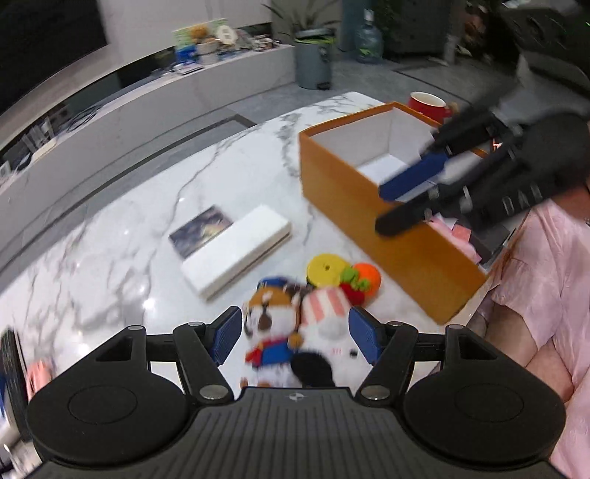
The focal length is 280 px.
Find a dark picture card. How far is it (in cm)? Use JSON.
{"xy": [200, 230], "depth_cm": 37.8}
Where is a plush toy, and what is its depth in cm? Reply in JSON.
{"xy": [284, 328], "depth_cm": 25.2}
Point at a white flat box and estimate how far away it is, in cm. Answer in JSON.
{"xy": [236, 250], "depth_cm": 34.8}
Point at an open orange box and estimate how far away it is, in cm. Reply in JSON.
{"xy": [368, 206], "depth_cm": 31.0}
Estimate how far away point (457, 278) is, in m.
0.237
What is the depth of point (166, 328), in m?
0.313
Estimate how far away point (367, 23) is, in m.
1.874
